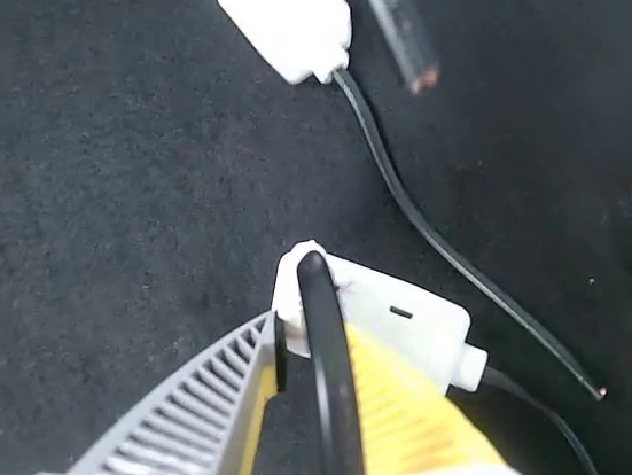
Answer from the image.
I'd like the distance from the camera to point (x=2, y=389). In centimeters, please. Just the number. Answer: 16.6
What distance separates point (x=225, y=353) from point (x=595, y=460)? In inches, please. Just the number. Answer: 4.5
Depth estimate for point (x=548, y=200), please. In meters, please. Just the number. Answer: 0.166
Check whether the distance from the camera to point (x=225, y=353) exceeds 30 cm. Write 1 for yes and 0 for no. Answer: 0
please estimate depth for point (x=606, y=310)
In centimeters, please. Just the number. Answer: 15.7
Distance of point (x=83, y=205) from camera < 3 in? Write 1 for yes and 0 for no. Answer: 0
